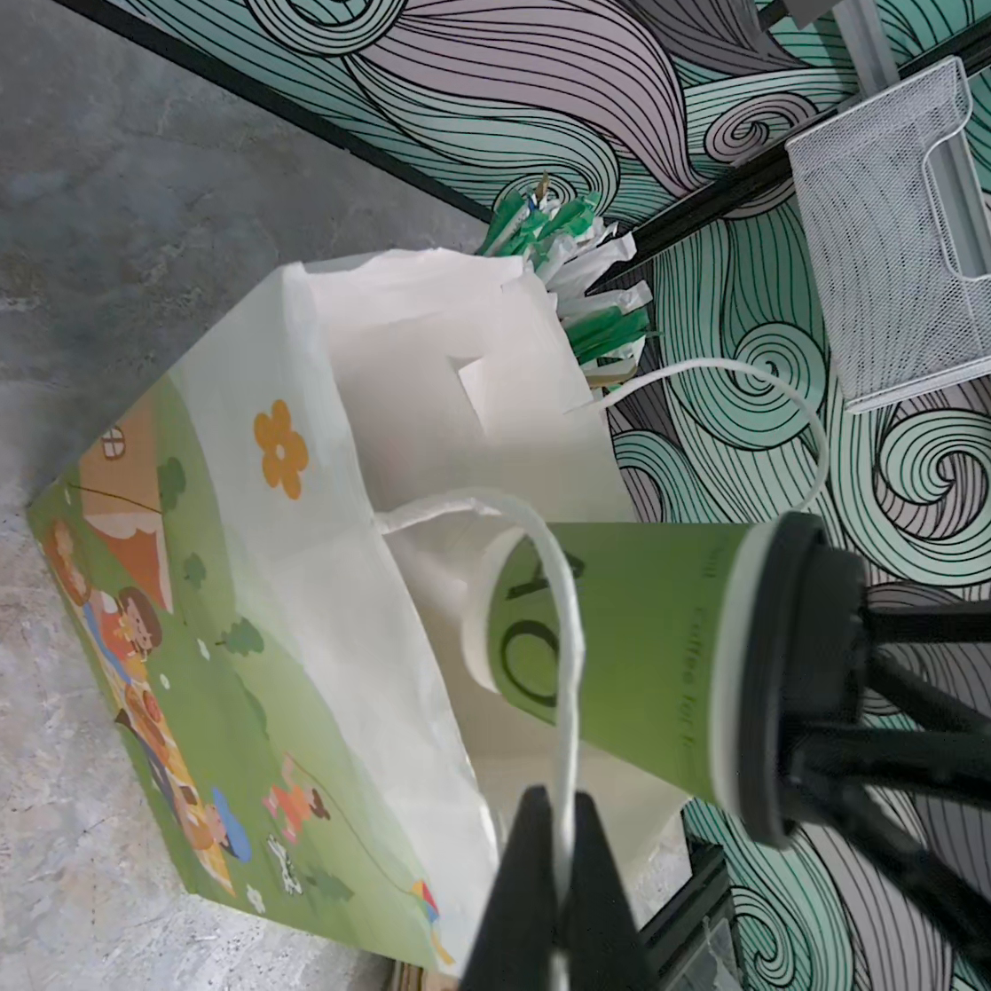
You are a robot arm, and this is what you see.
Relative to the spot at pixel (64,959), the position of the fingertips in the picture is higher.
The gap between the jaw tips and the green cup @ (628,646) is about 75 mm.
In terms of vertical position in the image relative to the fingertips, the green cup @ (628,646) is further up.
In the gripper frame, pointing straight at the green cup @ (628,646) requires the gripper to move down.
